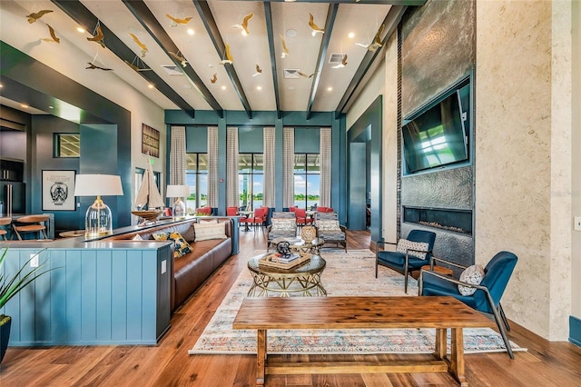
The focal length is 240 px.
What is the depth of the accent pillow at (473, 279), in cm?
233.4
